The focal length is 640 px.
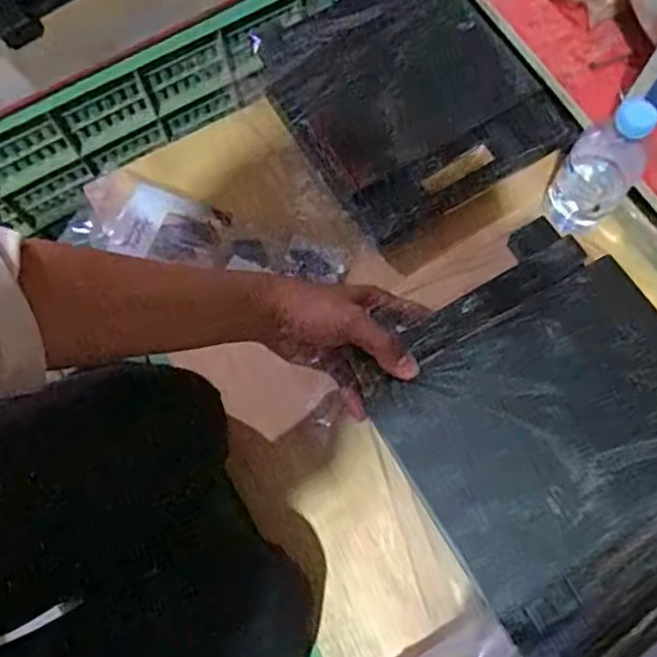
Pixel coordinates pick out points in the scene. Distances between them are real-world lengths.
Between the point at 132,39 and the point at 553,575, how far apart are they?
613mm

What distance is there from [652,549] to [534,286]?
0.594ft

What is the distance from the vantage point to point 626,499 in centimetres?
40.6

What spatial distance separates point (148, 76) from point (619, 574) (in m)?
0.633

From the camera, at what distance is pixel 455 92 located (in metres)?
0.574

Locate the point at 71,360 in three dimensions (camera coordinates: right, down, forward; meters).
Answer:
(-0.157, 0.020, 0.396)

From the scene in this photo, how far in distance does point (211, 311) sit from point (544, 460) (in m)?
0.239

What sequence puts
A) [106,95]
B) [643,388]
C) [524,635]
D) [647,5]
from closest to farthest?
[524,635]
[643,388]
[647,5]
[106,95]

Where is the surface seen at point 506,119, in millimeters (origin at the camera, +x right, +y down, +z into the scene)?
(161, -188, 568)

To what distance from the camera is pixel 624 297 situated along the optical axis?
44.0cm

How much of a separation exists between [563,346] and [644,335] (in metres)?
0.057

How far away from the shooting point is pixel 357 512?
1.644 ft

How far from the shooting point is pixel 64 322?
14.94 inches

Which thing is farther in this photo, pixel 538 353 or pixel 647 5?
pixel 647 5

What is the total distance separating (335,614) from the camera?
483 millimetres

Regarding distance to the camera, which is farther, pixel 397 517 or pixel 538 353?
pixel 397 517

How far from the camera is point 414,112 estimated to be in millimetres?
571

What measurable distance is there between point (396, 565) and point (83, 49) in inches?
22.33

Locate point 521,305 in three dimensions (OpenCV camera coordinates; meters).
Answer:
(0.133, -0.016, 0.437)

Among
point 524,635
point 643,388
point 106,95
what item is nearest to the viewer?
point 524,635

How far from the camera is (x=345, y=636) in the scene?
47.8cm

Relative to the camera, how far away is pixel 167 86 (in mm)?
714

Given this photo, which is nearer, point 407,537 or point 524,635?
point 524,635
